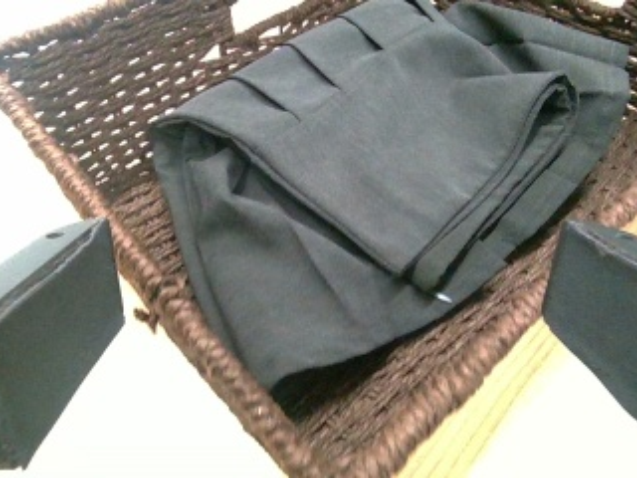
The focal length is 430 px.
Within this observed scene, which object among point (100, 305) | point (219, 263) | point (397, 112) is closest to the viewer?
point (100, 305)

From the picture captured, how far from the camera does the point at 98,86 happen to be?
0.261 m

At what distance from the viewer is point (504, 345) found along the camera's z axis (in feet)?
0.426

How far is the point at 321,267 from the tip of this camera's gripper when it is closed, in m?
0.117

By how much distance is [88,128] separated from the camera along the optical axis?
27.1 cm

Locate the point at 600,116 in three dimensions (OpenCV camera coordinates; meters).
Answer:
(0.184, -0.080, 0.286)

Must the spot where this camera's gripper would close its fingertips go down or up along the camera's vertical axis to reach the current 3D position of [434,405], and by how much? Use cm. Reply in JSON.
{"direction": "down", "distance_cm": 4.4}

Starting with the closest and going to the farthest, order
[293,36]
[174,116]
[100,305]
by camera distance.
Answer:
[100,305]
[174,116]
[293,36]

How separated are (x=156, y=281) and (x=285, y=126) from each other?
15.9 centimetres

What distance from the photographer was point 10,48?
0.215m

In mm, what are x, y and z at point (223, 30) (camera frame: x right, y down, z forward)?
(-65, -143, 295)

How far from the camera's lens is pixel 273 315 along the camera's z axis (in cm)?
21.8

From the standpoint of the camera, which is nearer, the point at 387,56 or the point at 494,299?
the point at 494,299

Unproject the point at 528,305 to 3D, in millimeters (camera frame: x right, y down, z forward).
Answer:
(63, 20, 132)

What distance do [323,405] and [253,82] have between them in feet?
0.691

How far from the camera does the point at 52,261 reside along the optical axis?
70 millimetres

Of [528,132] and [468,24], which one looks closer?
[528,132]

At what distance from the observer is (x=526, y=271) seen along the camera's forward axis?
10.94 inches

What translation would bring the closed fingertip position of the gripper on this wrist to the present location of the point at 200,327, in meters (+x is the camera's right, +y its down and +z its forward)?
(-0.043, 0.025, 0.019)

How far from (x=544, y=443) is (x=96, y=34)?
333 mm

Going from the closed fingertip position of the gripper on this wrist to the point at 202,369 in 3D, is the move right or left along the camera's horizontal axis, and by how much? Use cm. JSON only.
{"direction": "left", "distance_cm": 4.1}

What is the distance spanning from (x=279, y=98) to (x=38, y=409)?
0.253 m

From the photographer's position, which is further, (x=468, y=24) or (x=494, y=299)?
(x=468, y=24)

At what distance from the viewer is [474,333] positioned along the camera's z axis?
0.250 metres

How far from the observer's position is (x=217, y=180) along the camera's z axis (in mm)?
259

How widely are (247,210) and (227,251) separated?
0.091 feet

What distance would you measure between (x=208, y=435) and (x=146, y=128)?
206 millimetres
